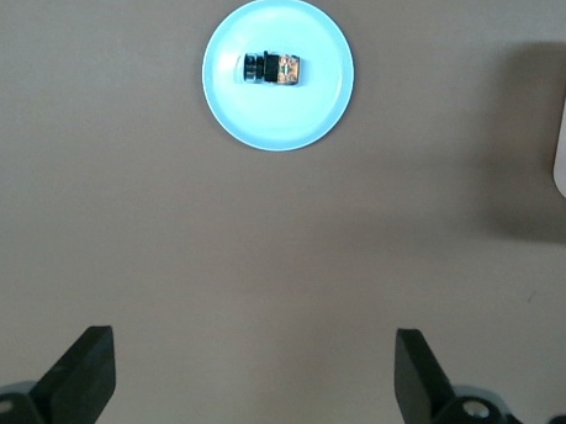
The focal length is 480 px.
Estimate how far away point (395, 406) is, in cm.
67.8
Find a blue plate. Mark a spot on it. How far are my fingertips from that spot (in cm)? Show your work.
Where the fingertips would meet: at (255, 355), depth ≈ 16.4 cm
Blue plate: at (269, 116), depth ≈ 60.7 cm
Forward = object depth − fingertip depth = 60.7 − 16.4 = 44.3 cm
Right of the fingertips ≈ -0.9 cm
Down from the fingertips ≈ -13.6 cm
Straight-line distance = √(forward² + right² + down²) = √(44.3² + (-0.9)² + (-13.6)²) = 46.3 cm
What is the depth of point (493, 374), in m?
0.67
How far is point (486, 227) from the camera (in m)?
0.63
